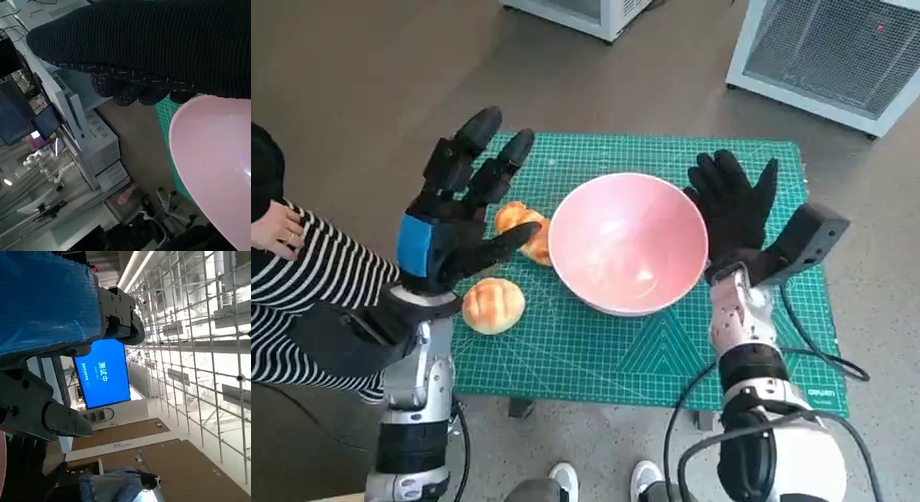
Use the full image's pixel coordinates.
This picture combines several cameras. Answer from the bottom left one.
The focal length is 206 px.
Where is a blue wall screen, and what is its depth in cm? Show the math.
Position in the image: (101, 374)
Opposite edges: (78, 378), (126, 367)
Apparent size = √((126 − 78)² + (378 − 367)²) = 49 px
True size ≈ 30.7 cm
Depth = focal length × true size ÷ apparent size = 206 × 30.7 ÷ 49 = 129.1 cm
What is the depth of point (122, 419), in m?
4.45
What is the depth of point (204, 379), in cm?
383.6
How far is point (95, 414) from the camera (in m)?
4.23
